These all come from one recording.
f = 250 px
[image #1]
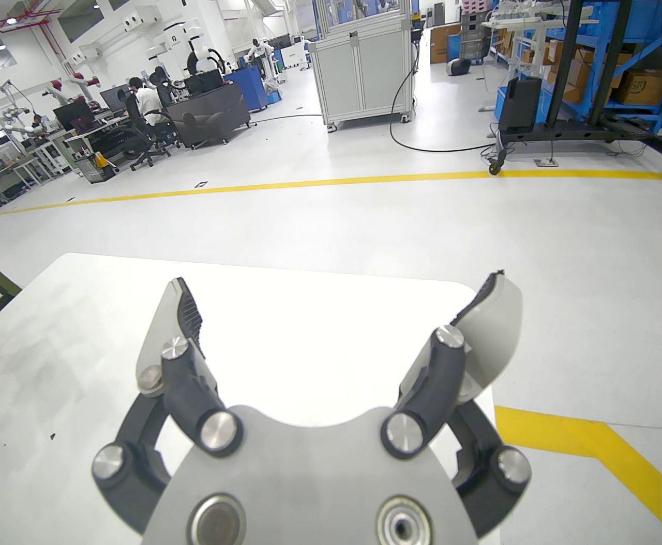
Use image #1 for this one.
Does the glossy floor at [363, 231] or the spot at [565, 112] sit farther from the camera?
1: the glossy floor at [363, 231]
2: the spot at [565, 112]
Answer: 2
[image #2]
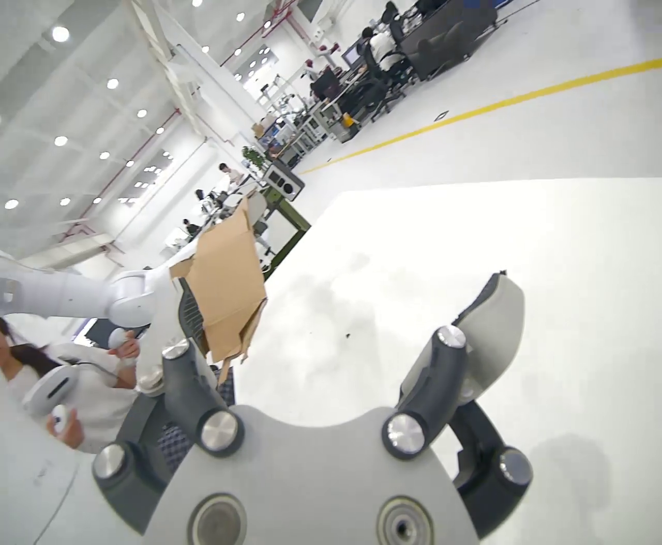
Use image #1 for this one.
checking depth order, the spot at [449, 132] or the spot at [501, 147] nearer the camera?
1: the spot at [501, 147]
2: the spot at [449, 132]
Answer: 1
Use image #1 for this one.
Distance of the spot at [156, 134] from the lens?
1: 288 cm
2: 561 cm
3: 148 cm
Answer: 1
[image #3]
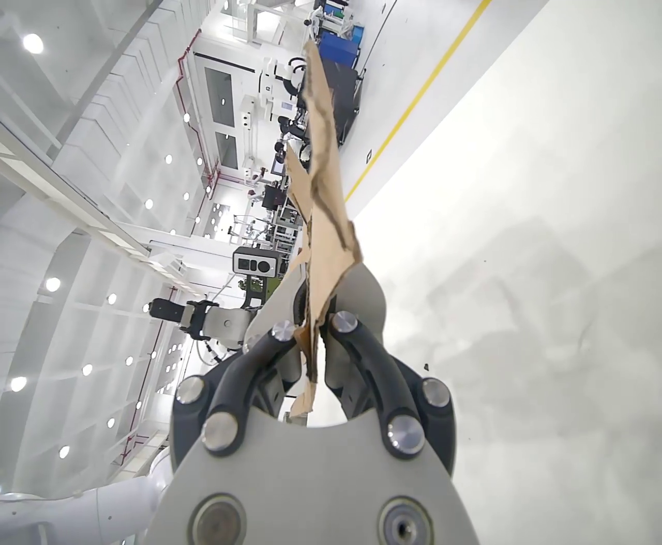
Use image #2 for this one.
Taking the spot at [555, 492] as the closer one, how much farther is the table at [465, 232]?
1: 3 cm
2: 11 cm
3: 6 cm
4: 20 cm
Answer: 4
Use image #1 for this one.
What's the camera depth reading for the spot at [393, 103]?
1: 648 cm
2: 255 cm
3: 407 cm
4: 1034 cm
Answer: 2
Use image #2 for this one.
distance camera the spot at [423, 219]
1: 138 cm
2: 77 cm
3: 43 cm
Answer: 3
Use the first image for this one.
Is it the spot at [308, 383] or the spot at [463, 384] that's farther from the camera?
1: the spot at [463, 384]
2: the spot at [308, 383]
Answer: 2
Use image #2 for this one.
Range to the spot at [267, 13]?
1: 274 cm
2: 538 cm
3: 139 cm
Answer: 2
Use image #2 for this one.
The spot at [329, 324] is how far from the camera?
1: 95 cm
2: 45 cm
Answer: 2
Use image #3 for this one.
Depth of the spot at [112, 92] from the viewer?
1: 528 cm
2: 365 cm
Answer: 2
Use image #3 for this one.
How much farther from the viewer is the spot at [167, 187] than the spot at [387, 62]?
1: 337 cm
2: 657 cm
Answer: 1
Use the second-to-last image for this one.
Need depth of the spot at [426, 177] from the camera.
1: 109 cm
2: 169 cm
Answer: 2
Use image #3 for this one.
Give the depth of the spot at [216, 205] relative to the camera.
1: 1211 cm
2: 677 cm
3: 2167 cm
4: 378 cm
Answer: 2
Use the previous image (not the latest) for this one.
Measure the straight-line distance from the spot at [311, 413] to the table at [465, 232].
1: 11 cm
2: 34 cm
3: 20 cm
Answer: 2
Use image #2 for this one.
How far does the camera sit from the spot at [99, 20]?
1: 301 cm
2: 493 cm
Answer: 1
